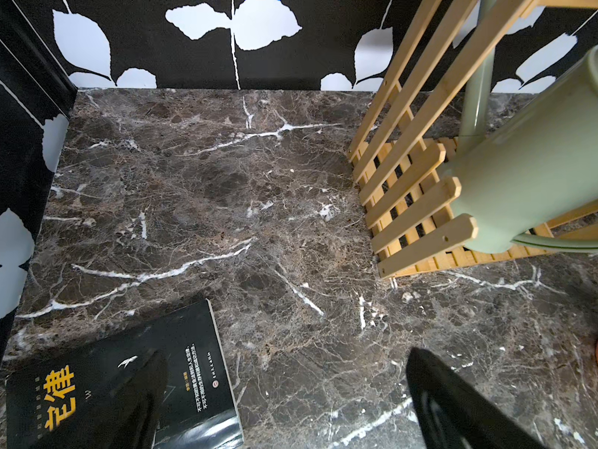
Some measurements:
**distance the surface at (x=33, y=132) and the surface at (x=73, y=433)
Answer in millimetres. Leave out the unit.**
487

**Estimate the real-world distance between the surface at (x=62, y=163) and the surface at (x=502, y=318). Answer in millimetres. Leave out the unit.**
672

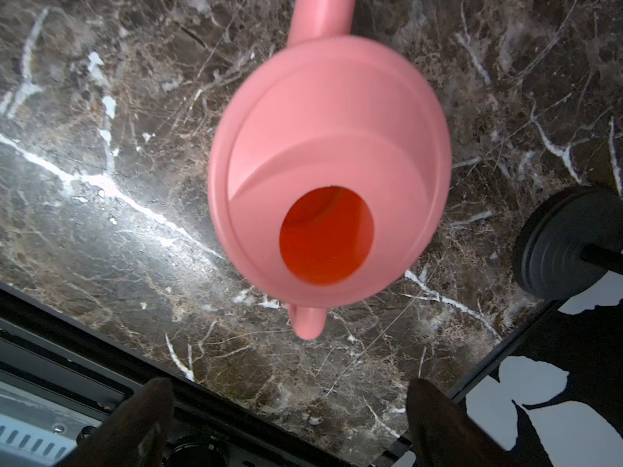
**distance the surface at (x=46, y=62) and the surface at (x=559, y=355)
Answer in millimetres. Leave out the unit.**
592

**Estimate the real-world distance between the surface at (x=409, y=204) and the surface at (x=471, y=409). Answer in millimetres. Leave out the unit.**
427

